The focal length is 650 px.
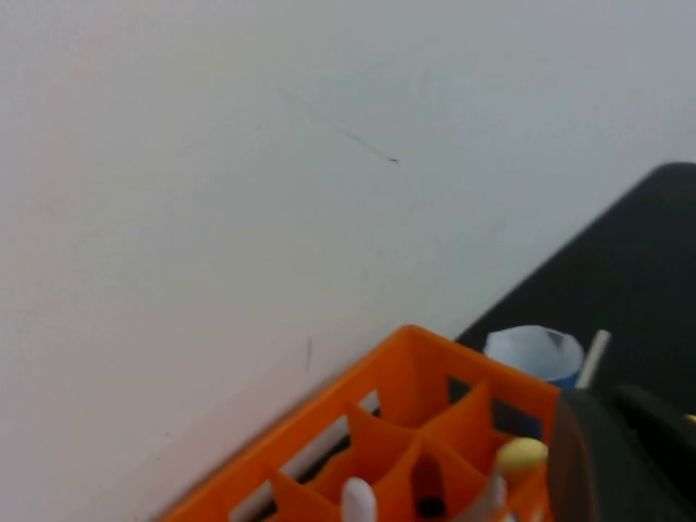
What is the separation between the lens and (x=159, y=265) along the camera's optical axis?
370 millimetres

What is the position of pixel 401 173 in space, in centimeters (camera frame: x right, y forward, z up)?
(4.3, 48.8, 7.2)

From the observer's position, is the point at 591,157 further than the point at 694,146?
No

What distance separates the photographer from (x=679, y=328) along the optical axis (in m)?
0.637

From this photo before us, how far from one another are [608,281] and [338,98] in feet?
1.408

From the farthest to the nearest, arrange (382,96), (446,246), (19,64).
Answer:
(446,246) > (382,96) > (19,64)

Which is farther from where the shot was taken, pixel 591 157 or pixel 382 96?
pixel 591 157

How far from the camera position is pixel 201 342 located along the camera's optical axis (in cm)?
40.9

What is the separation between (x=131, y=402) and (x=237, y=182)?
144 mm

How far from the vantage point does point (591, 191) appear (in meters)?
0.736

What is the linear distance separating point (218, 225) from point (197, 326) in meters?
0.065

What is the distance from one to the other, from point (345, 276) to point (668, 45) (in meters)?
0.515

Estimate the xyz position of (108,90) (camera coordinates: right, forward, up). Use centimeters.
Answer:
(-11.2, 31.6, 8.6)

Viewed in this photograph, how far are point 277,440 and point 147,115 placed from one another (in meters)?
0.209

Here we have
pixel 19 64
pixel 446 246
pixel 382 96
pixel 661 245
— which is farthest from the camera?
pixel 661 245

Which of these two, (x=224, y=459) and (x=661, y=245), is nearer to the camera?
(x=224, y=459)

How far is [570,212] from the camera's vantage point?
71.8 cm

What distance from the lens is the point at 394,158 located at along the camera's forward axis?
0.476 meters

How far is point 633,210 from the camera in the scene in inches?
32.37

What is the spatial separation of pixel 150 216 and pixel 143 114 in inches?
2.16

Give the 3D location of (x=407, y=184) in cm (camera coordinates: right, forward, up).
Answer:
(4.8, 49.8, 6.5)

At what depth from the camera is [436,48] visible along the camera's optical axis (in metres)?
0.466

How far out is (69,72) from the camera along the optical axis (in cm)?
30.0
